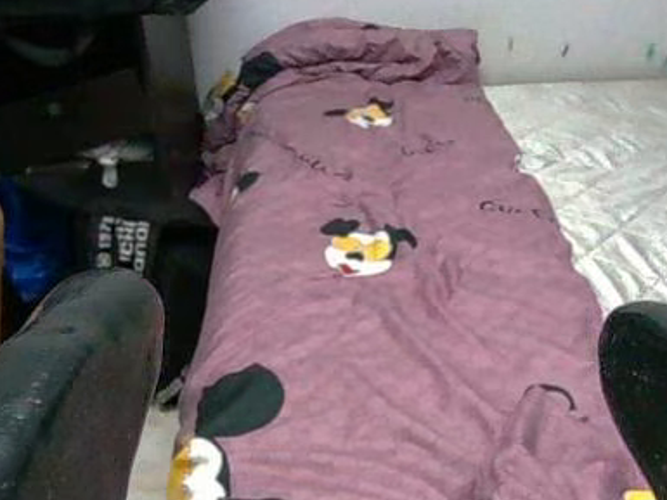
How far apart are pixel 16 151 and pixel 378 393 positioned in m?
0.814

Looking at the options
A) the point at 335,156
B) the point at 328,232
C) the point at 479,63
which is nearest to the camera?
the point at 328,232

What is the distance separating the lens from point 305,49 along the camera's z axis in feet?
4.471

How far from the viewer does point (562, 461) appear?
1.626 ft

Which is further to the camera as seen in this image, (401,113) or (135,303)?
(401,113)

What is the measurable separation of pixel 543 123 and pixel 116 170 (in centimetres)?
73.1

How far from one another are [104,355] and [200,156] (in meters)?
1.354

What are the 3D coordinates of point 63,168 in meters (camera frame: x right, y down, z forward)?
(-0.444, -0.133, 1.174)

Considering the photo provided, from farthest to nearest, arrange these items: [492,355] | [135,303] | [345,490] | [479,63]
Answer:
[479,63], [492,355], [345,490], [135,303]

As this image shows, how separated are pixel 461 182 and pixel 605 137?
344 mm

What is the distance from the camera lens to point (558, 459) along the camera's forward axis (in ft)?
1.632

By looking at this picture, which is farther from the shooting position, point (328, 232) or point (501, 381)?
point (328, 232)

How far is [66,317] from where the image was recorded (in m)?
0.079

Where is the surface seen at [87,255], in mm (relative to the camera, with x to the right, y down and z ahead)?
(-404, 10, 1169)

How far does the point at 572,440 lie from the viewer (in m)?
0.512

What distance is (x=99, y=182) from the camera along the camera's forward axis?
1.187 meters

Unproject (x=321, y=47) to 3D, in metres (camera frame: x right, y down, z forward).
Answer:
(-0.023, -0.383, 1.361)

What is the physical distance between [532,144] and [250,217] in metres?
0.502

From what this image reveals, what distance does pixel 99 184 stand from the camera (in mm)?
1187

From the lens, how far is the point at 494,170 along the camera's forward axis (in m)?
1.014

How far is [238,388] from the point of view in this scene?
2.130 ft

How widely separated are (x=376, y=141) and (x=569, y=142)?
316mm

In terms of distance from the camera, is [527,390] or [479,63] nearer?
[527,390]
